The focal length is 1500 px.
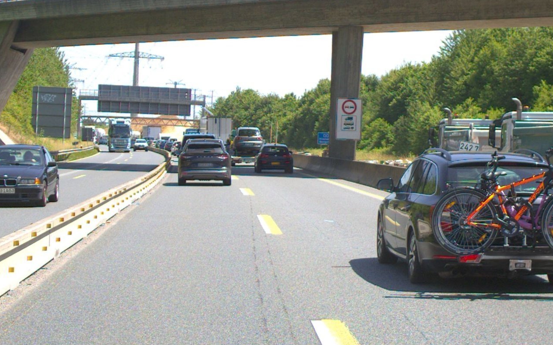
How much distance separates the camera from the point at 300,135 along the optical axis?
237ft

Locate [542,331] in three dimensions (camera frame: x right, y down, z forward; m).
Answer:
(2.16, 1.28, 12.21)

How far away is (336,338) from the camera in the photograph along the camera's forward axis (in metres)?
11.6

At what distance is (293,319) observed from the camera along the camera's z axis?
41.8 ft

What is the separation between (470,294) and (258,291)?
2.13 metres

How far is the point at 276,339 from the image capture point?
37.6 ft

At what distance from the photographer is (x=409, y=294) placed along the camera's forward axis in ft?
49.0

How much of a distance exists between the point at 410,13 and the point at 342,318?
5860cm

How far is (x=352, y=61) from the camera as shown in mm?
75544

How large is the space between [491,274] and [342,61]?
64.7 m

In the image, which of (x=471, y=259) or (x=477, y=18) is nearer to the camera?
(x=471, y=259)

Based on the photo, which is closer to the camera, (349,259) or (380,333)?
(380,333)

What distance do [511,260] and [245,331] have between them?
2935mm

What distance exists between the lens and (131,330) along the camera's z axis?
11.9 meters

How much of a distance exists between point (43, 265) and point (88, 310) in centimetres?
319

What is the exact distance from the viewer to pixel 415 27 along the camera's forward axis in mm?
75447

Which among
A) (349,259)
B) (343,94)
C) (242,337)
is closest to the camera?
(242,337)

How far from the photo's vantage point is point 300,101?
2819 inches

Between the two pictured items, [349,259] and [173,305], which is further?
[349,259]

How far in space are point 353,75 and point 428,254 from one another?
59854 mm

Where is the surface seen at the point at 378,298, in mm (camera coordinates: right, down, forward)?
(989, 1215, 14535)

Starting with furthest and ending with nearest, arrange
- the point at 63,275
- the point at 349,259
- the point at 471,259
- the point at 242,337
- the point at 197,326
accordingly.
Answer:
the point at 349,259
the point at 63,275
the point at 471,259
the point at 197,326
the point at 242,337

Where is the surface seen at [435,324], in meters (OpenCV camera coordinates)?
(1.33, 1.27, 12.54)
